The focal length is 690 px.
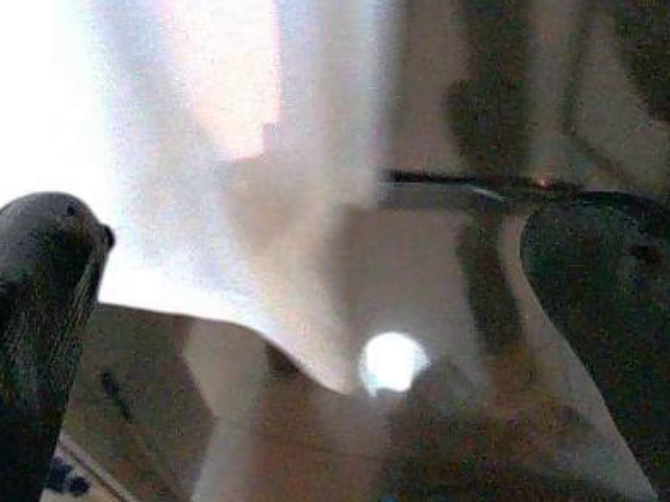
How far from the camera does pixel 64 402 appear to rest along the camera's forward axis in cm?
8.1

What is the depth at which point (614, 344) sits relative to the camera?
89mm

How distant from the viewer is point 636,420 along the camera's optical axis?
87 millimetres

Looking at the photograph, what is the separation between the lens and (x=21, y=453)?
0.07m

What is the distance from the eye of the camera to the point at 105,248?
101 mm

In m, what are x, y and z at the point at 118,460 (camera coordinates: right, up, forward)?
(-0.191, -0.183, 0.607)

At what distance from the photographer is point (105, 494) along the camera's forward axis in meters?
0.63

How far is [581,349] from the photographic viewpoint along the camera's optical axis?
96 mm

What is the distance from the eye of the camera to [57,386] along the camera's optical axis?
79 mm

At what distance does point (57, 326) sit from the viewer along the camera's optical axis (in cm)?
8.0
